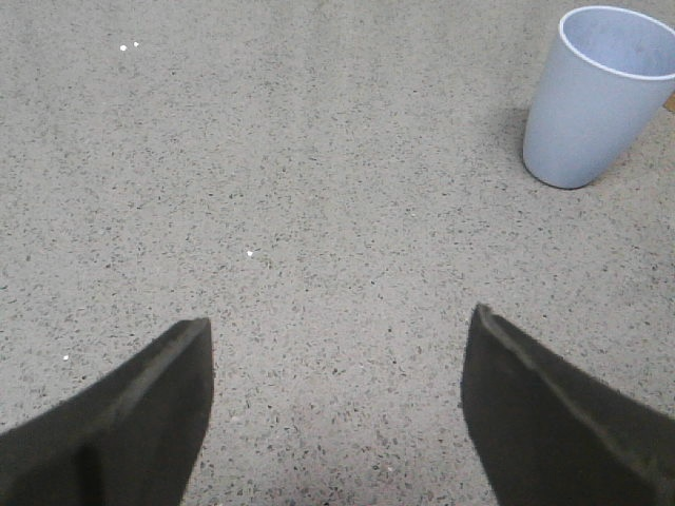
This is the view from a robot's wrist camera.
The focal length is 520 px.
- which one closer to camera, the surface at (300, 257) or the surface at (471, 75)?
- The surface at (300, 257).
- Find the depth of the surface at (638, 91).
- 29.4 centimeters.
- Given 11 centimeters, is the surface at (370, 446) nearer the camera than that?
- No.
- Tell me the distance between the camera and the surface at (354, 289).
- 31.6 centimeters.
